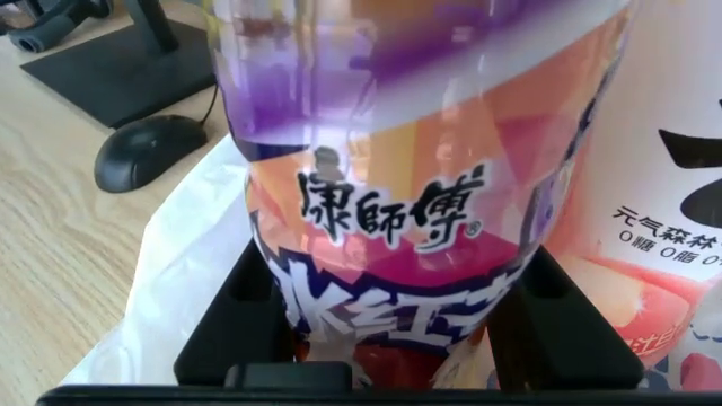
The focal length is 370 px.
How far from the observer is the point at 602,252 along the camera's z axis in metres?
0.106

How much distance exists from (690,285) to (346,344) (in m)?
0.094

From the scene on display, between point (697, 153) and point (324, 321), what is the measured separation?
0.082 m

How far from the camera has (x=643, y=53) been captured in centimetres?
7.4

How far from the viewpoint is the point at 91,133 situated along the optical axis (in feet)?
1.111

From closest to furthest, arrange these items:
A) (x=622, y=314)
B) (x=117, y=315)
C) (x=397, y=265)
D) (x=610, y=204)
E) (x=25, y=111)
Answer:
1. (x=397, y=265)
2. (x=610, y=204)
3. (x=622, y=314)
4. (x=117, y=315)
5. (x=25, y=111)

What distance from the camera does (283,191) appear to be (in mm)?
61

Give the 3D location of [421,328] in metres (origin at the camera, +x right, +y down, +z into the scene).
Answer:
(0.012, 0.025, 0.074)

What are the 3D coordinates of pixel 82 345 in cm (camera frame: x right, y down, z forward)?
(-14.2, 7.3, 19.0)

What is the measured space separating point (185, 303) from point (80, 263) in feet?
0.391

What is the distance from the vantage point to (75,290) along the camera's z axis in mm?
215

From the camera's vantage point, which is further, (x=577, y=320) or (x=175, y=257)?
(x=175, y=257)

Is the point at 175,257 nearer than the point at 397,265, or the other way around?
the point at 397,265

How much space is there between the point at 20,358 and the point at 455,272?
233 millimetres

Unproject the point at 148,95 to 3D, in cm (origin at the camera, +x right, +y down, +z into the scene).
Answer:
(-20.8, -10.7, 36.5)

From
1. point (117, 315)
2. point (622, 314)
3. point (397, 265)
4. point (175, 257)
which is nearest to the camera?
point (397, 265)

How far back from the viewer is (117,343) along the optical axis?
0.139 meters

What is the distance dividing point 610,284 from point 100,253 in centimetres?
27.0

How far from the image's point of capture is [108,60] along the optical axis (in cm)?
43.0

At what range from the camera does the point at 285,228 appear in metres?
0.065

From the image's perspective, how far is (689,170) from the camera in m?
0.077

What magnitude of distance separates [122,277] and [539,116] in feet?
0.795

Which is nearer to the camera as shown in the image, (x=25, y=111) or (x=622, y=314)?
(x=622, y=314)
